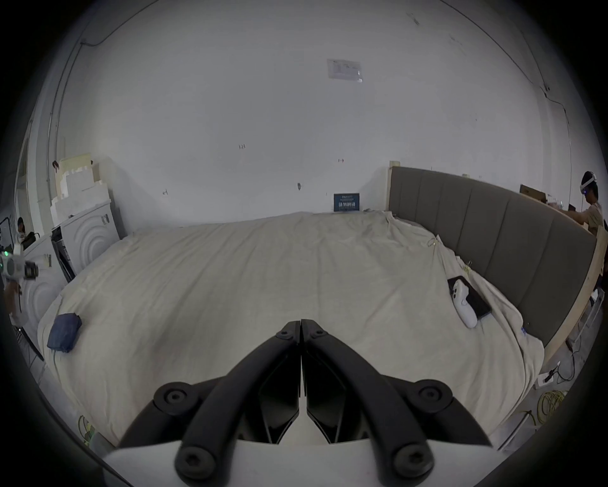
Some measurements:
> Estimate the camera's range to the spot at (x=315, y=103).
approx. 87.9 cm
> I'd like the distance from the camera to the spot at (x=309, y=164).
approx. 104.8 cm
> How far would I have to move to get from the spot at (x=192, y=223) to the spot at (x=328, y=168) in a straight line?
approx. 102.8 cm
